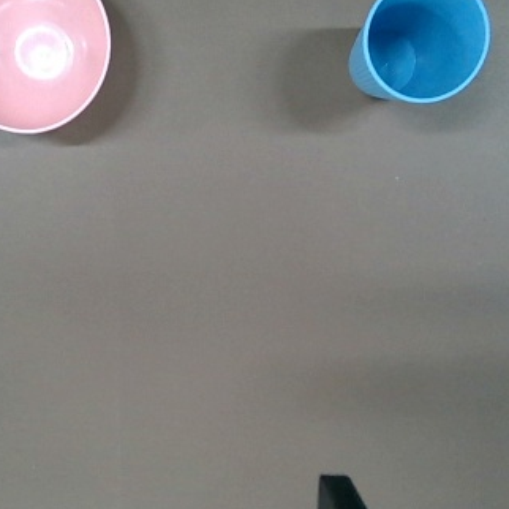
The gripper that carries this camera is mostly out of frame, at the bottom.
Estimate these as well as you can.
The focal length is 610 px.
How does the arm need to move the fingertips, in the gripper frame, to reach the blue cup @ x=421, y=48?
right: 20.4 cm, up: 19.4 cm, forward: 34.6 cm

to point at the pink bowl @ x=24, y=26 how must the gripper move in left right and up down
left: 11.7 cm, up: 21.6 cm

how far forward must the claw go to be level with the pink bowl @ x=24, y=26
36.6 cm

